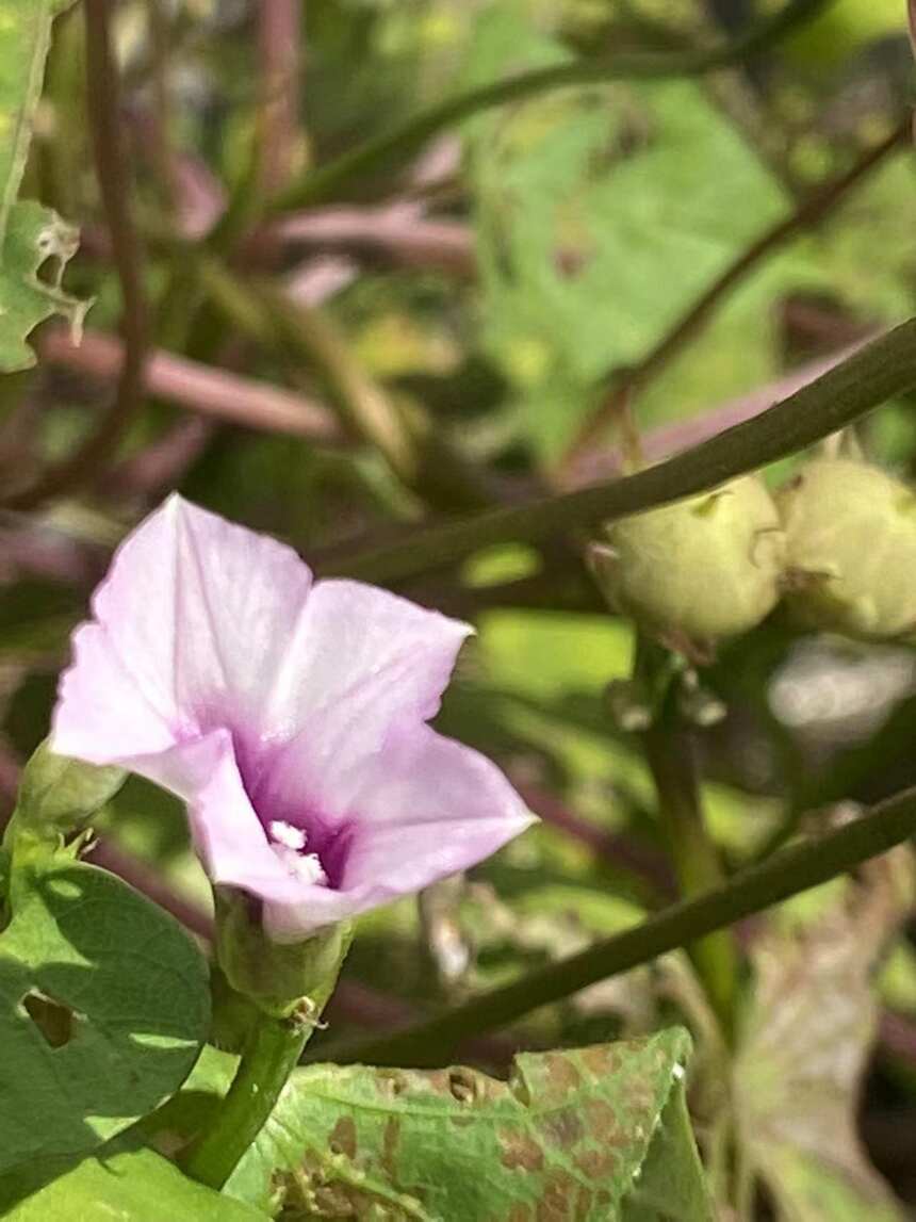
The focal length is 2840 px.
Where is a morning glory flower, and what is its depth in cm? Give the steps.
Position in the image: (282, 719)
Edge pixels: (107, 580), (465, 865)
Size in pixels = √((465 − 107)² + (865 − 580)²) = 458 px
True size ≈ 1.6 cm
Depth = focal length × true size / size in pixels = 2840 × 1.6 / 458 = 9.9 cm
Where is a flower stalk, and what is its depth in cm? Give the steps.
Position in the image: (690, 840)
Edge pixels: (650, 646), (731, 1038)
Size in pixels = √((731 − 650)² + (1038 − 646)²) = 400 px
True size ≈ 1.9 cm
Depth = focal length × true size / size in pixels = 2840 × 1.9 / 400 = 13.5 cm
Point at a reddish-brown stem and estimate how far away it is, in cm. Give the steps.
Position in the image: (201, 387)
Edge pixels: (43, 340), (341, 430)
Size in pixels = √((341 − 43)² + (430 − 340)²) = 311 px
True size ≈ 1.9 cm
Depth = focal length × true size / size in pixels = 2840 × 1.9 / 311 = 17.4 cm
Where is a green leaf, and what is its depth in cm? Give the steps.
Position in the image: (607, 232)
Edge pixels: (508, 5), (643, 419)
Size in pixels = √((643 − 508)² + (419 − 5)²) = 435 px
True size ≈ 3.1 cm
Depth = focal length × true size / size in pixels = 2840 × 3.1 / 435 = 20.2 cm
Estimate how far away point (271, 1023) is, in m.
0.10
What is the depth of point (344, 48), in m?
0.24
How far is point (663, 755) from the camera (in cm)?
13.3
